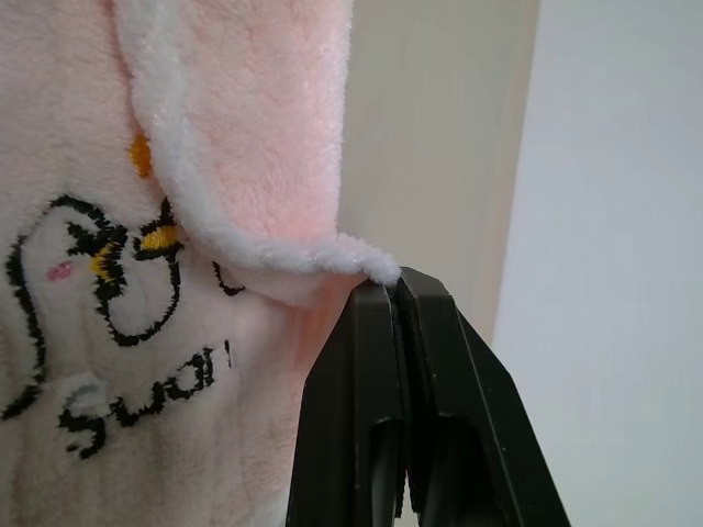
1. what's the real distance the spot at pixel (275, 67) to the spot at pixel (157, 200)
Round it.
4 cm
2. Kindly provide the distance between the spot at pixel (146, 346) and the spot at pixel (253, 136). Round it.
5 cm
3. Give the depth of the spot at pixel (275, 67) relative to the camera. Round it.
9 cm
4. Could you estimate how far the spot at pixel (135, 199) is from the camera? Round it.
7 cm
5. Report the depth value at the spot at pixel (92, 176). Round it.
7 cm
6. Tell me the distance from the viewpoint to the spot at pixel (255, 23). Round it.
8 cm
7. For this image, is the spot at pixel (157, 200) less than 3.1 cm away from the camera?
Nope
